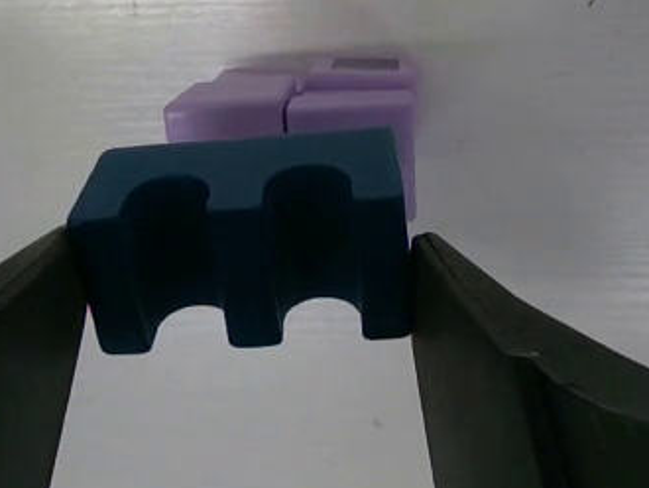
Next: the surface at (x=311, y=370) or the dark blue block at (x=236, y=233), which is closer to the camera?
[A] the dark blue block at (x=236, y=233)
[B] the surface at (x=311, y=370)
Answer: A
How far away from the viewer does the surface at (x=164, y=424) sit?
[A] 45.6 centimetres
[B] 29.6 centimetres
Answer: B
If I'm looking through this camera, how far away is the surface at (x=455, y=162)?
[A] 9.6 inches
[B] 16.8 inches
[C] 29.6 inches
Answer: A
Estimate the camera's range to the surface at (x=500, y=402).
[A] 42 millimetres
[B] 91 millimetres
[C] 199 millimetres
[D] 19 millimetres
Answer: B
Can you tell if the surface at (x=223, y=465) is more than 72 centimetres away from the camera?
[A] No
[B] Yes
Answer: A
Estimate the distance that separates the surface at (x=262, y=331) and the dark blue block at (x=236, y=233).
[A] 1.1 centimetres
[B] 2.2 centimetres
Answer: B
